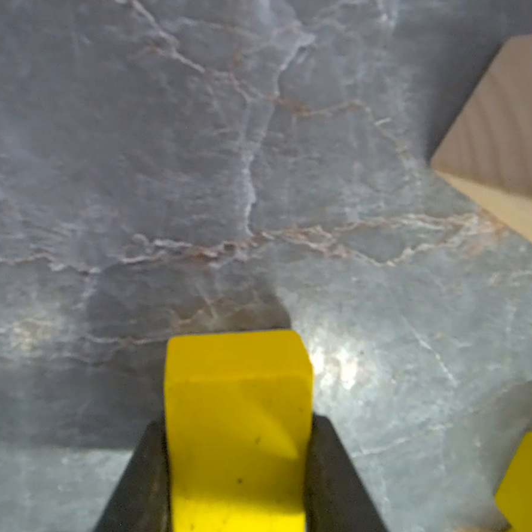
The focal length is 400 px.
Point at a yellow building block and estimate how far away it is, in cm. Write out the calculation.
Position in the image: (237, 379)
Endpoints: (169, 455), (306, 455)
Apparent size = 306 - 169 = 137 px
True size ≈ 2.8 cm
Distance from the camera = focal length * true size / apparent size = 400 * 2.8 / 137 = 8.2 cm
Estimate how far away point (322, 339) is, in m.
0.099
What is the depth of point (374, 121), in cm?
8.6
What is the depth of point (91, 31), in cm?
7.3
